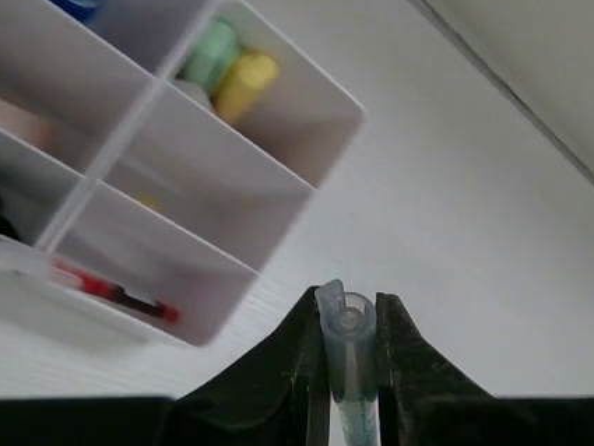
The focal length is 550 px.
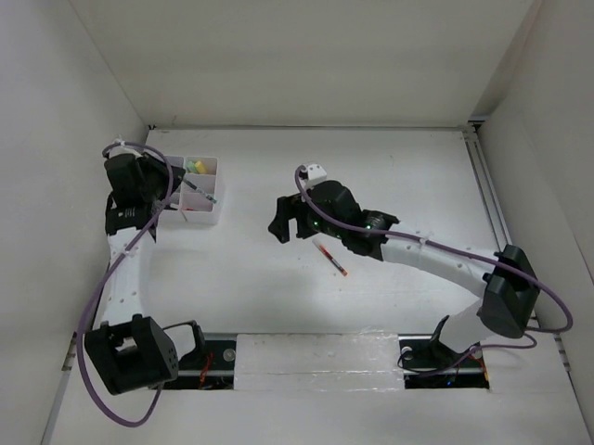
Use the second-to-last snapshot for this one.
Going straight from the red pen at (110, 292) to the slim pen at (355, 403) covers 202 mm.
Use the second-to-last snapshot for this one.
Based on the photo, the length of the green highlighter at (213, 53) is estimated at 34 mm.
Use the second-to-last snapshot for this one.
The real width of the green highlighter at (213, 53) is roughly 19 mm.
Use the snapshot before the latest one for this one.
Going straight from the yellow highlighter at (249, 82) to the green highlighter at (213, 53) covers 23 mm.
